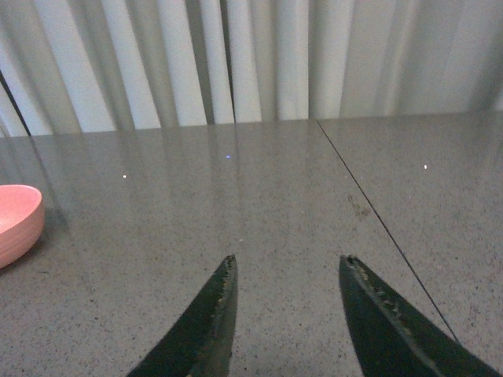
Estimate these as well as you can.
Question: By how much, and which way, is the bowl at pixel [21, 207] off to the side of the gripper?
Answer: About 29.2 centimeters left, I think.

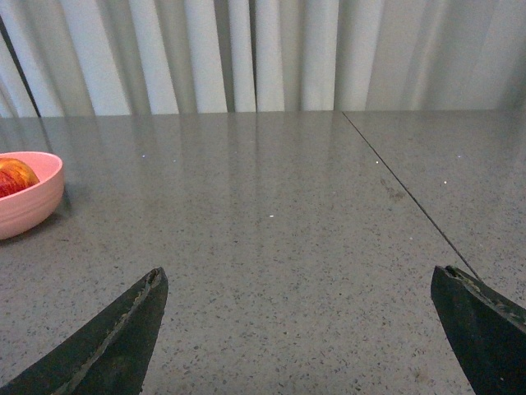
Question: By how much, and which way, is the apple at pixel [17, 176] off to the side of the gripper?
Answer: About 25.5 centimeters left, I think.

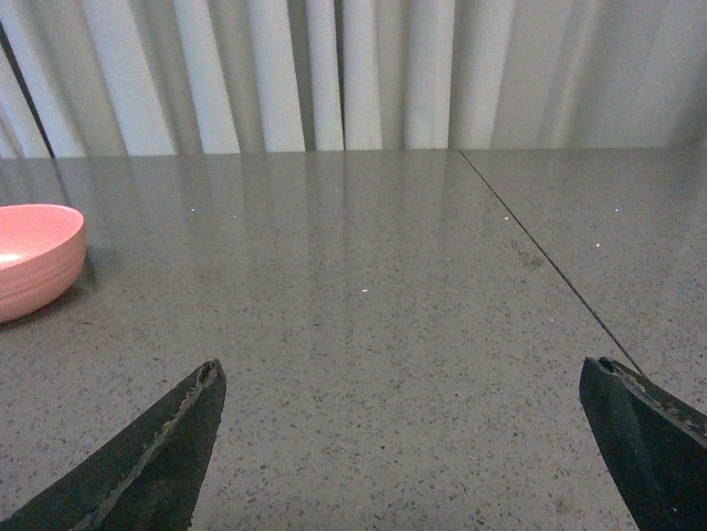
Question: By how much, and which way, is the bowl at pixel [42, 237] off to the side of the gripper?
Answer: About 28.0 centimeters left, I think.

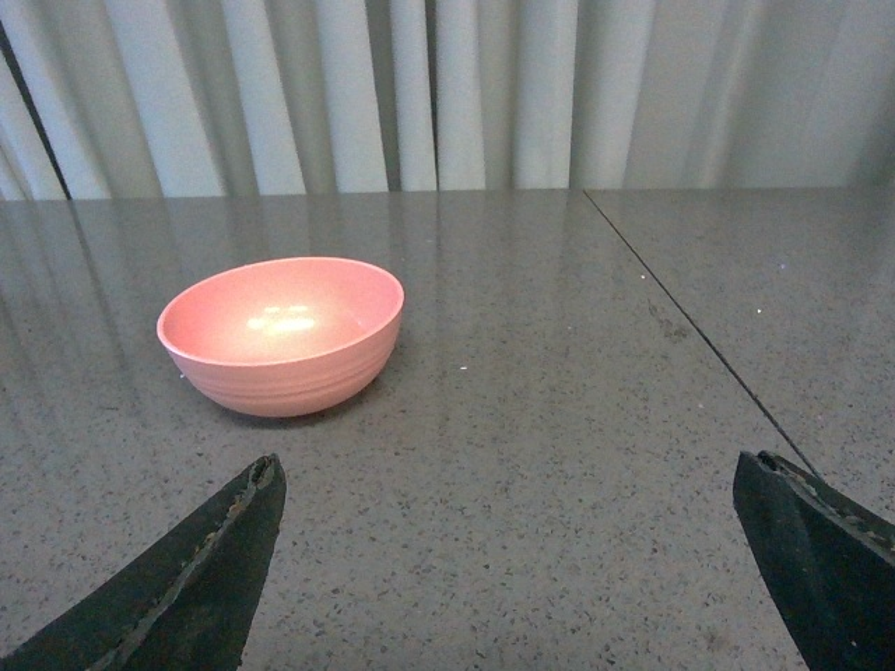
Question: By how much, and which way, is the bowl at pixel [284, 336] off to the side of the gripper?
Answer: About 11.9 centimeters left, I think.

